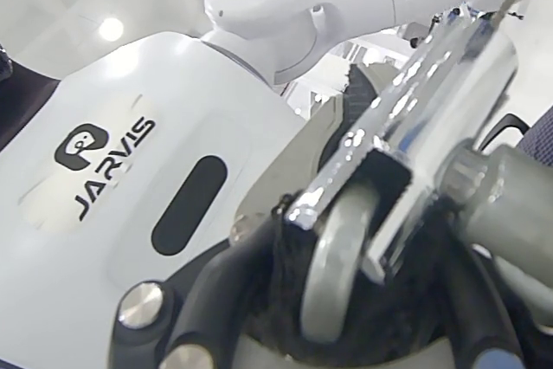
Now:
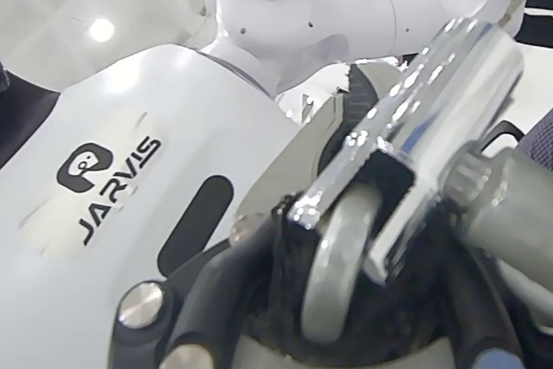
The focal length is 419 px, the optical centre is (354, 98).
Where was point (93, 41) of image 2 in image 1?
[103, 40]
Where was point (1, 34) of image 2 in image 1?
[12, 32]
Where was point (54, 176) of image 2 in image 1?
[51, 155]
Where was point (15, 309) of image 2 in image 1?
[13, 282]
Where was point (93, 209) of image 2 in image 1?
[89, 186]
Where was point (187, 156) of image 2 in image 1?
[181, 136]
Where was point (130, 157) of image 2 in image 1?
[125, 136]
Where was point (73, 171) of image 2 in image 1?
[70, 150]
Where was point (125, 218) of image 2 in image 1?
[120, 195]
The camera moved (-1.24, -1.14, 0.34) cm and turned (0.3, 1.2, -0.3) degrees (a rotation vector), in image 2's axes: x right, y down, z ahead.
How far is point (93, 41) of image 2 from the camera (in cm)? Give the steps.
Same point in image 1: (103, 40)
Lens distortion: small
With the camera's turn undone = (103, 40) rotated by (-0.3, -1.2, 0.3) degrees = (91, 40)
Disparity in x = 91 − 93 = -2 px, too small to triangulate
Depth by eye ≈ 428.4 cm
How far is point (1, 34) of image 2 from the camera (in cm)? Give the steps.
Same point in image 1: (12, 32)
Lens distortion: too large to triangulate
Depth by eye ≈ 349.3 cm
